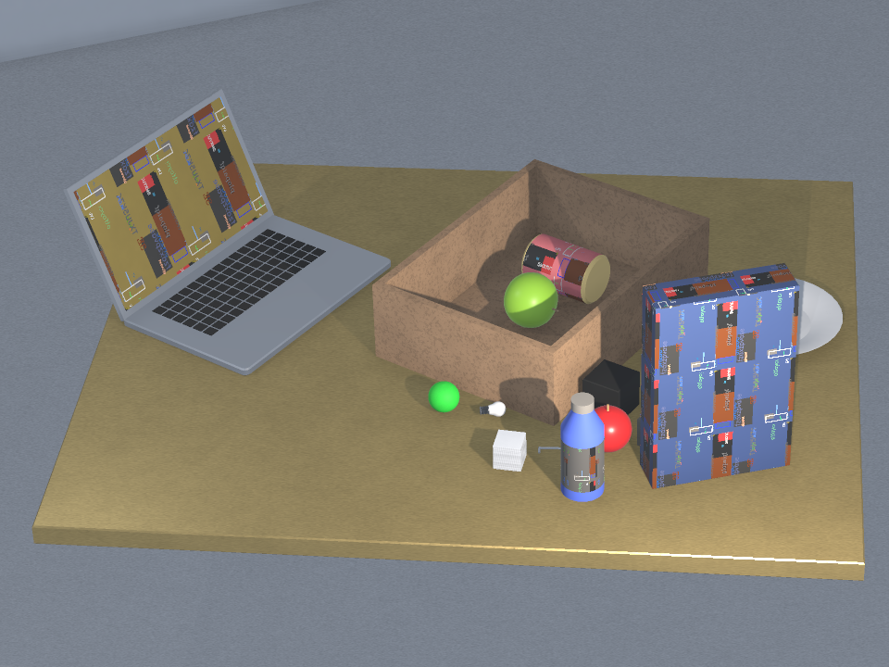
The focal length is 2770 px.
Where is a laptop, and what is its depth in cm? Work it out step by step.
Position in the image: (209, 245)
Edges: (140, 139), (293, 340)
Size in the image = sqrt((293 - 140)^2 + (340 - 139)^2) = 253 px
Physical size: about 37.8 cm
Depth = focal length * physical size / size in the image = 2770 * 37.8 / 253 = 413.9 cm
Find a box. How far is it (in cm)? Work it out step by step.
Position in the image: (718, 374)
Edges: (641, 374), (793, 377)
Size in the image = sqrt((793 - 641)^2 + (377 - 374)^2) = 152 px
Physical size: about 19.9 cm
Depth = focal length * physical size / size in the image = 2770 * 19.9 / 152 = 362.7 cm
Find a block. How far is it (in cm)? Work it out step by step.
Position in the image: (509, 450)
Edges: (507, 470), (511, 431)
Size in the image = sqrt((511 - 507)^2 + (470 - 431)^2) = 39 px
Physical size: about 5.1 cm
Depth = focal length * physical size / size in the image = 2770 * 5.1 / 39 = 362.2 cm
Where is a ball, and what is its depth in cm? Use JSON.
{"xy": [444, 396], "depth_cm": 374.5}
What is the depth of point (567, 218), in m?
4.085
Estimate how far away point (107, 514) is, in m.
3.609
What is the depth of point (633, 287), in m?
3.807
